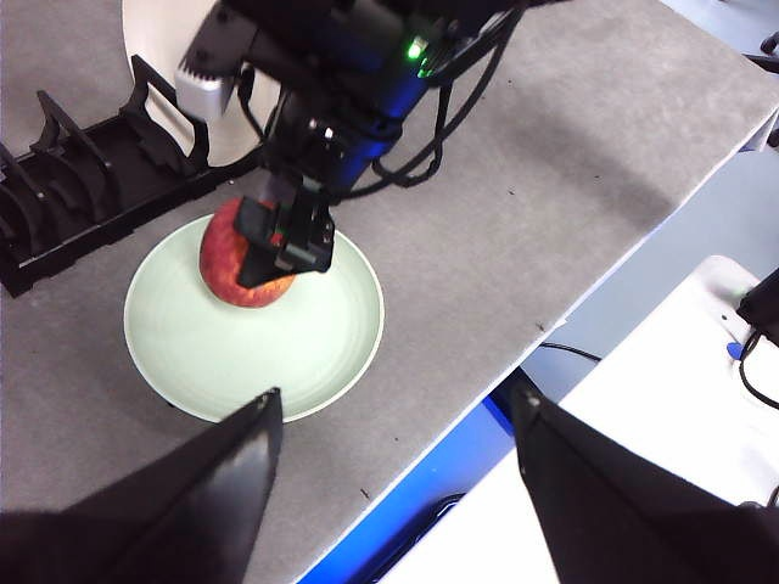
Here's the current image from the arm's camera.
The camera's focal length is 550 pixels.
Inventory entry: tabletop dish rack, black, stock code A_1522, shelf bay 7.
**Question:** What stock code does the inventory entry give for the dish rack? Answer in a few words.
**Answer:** Stock code A_1522

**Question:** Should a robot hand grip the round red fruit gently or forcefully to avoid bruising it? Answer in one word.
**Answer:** Gently

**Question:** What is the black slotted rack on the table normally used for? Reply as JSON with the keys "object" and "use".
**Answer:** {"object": "black slotted rack", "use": "holding dishes upright"}

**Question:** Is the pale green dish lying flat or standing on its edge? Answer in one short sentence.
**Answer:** The pale green dish is lying flat on the table.

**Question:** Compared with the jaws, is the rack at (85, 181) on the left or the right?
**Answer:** left

